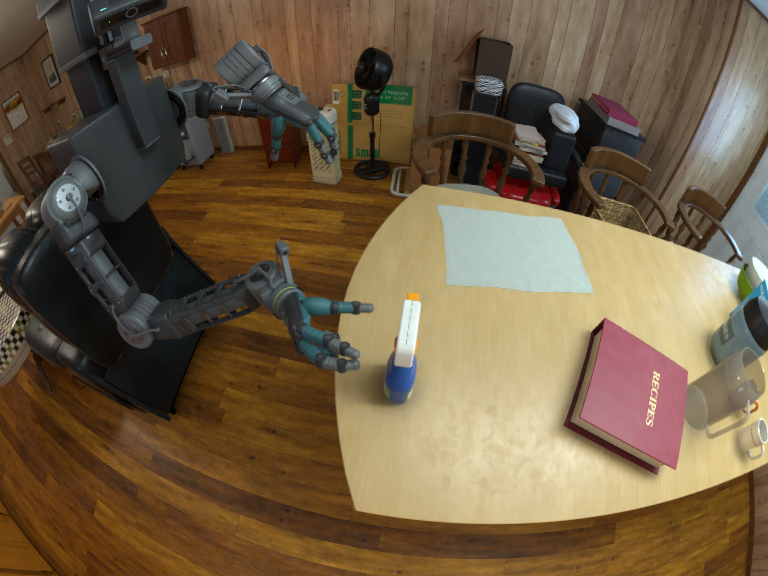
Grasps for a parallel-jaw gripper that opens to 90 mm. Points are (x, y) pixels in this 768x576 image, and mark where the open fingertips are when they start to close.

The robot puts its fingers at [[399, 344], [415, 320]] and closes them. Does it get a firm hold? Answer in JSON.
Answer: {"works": false, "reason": "too_narrow"}

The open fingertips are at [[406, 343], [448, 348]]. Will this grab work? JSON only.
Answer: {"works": false, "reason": "finger_hits_object"}

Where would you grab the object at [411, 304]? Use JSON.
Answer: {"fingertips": [[391, 330], [423, 334]]}

